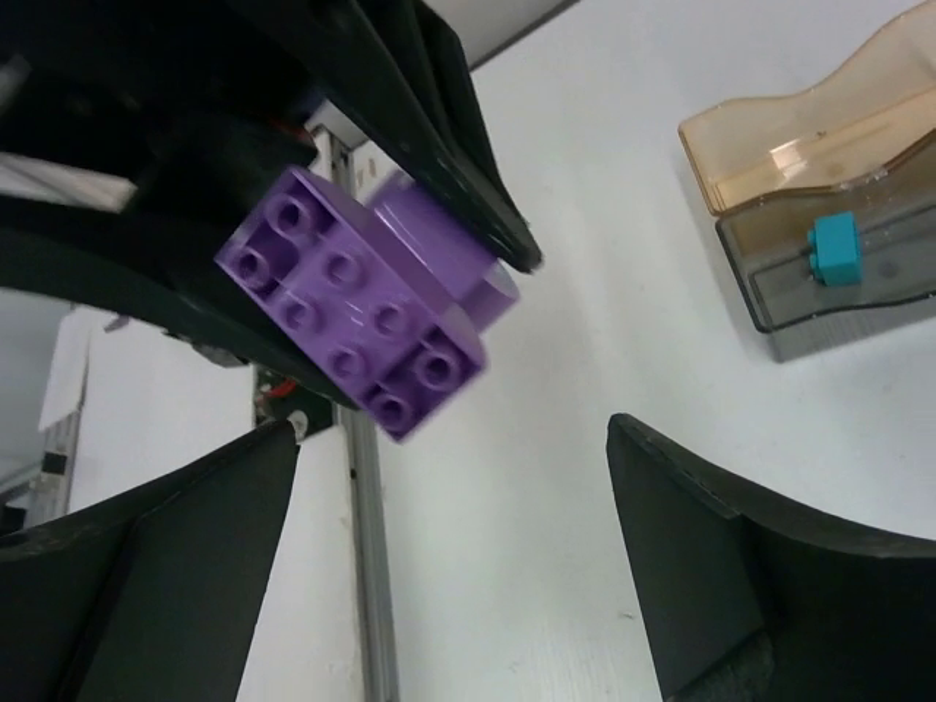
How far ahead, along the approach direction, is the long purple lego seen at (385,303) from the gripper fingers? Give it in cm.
1.4 centimeters
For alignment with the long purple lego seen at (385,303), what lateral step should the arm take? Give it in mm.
14 millimeters to the left
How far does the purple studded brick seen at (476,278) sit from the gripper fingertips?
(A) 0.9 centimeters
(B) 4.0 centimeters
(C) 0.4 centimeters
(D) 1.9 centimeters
(B)
